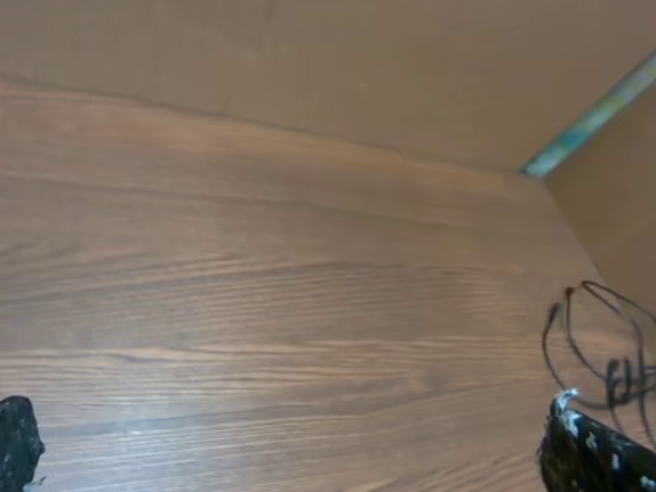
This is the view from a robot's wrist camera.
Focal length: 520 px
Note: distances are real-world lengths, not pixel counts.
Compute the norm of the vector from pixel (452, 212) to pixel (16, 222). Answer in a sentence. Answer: The real-world distance between pixel (452, 212) and pixel (16, 222) is approximately 68.2 cm.
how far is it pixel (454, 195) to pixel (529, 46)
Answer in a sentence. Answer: The vector from pixel (454, 195) to pixel (529, 46) has a length of 27.0 cm.
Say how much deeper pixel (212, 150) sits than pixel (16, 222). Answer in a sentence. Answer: Compared with pixel (16, 222), pixel (212, 150) is farther from the lens by 20.6 cm.
